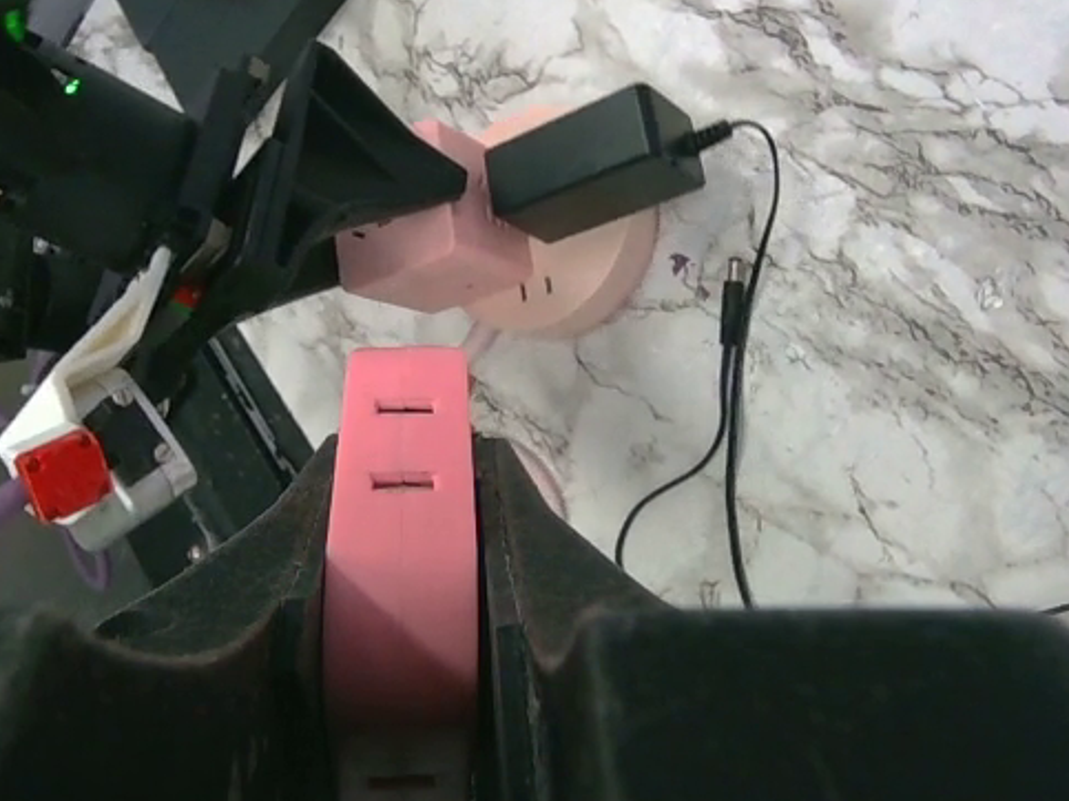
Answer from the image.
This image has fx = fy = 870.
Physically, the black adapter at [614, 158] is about 0.080 m in length.
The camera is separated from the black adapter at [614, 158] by 0.312 m.
